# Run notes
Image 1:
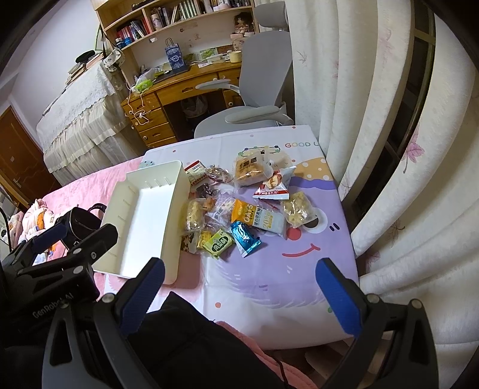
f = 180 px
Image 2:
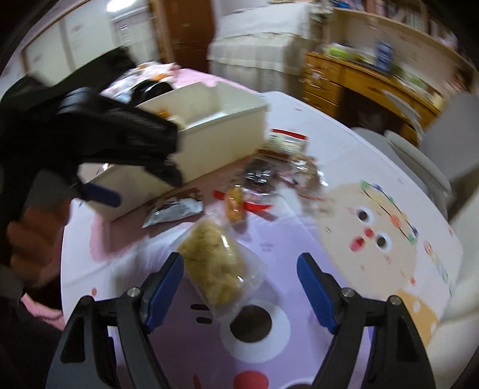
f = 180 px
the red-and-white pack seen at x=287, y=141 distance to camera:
291 millimetres
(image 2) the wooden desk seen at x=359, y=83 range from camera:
746 millimetres
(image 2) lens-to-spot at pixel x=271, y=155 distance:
279 millimetres
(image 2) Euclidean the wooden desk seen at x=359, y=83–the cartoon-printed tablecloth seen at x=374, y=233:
1103 millimetres
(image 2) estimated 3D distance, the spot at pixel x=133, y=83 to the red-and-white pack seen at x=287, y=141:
1502 millimetres
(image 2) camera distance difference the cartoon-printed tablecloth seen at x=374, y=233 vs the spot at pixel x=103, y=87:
116 millimetres
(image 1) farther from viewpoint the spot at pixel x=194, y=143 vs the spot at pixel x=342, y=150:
the spot at pixel x=194, y=143
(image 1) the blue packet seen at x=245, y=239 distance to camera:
386 millimetres
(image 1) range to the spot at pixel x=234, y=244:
410 millimetres
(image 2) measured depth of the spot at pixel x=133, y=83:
1056 millimetres
